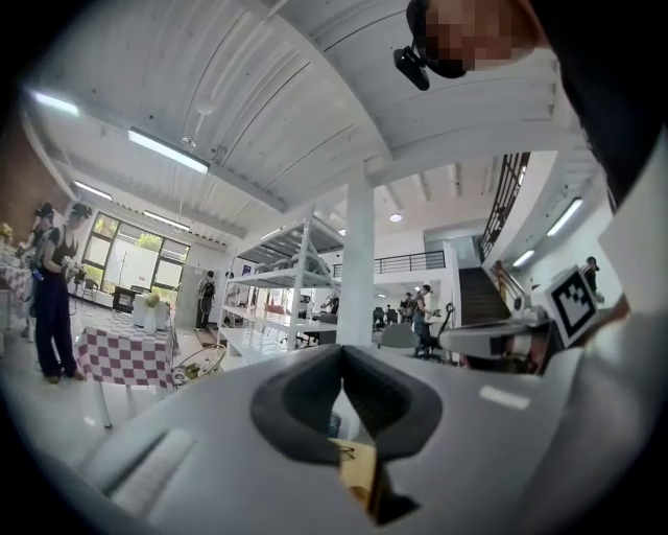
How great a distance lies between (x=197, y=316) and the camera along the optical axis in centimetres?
358.6

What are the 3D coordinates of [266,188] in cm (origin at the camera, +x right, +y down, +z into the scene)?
(-114.1, -126.4, 225.9)

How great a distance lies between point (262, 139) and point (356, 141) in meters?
1.085

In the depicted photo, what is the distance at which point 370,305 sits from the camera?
136.1 cm

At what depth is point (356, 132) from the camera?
1351mm

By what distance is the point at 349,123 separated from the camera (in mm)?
1262

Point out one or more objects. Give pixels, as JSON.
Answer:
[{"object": "table", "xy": [129, 356]}]

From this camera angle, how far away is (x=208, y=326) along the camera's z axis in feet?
12.613

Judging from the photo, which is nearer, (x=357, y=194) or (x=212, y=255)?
(x=357, y=194)

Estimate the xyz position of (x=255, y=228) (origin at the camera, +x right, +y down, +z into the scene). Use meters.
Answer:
(-1.979, -0.929, 3.477)

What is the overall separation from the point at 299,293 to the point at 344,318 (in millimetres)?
463

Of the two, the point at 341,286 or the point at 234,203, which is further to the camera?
the point at 234,203

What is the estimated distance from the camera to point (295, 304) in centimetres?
103.6

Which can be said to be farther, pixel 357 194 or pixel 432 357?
pixel 432 357

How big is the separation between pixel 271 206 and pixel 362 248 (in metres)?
1.871

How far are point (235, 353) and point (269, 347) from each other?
1109 millimetres

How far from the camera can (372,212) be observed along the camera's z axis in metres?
1.656

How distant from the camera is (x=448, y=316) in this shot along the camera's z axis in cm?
234.9
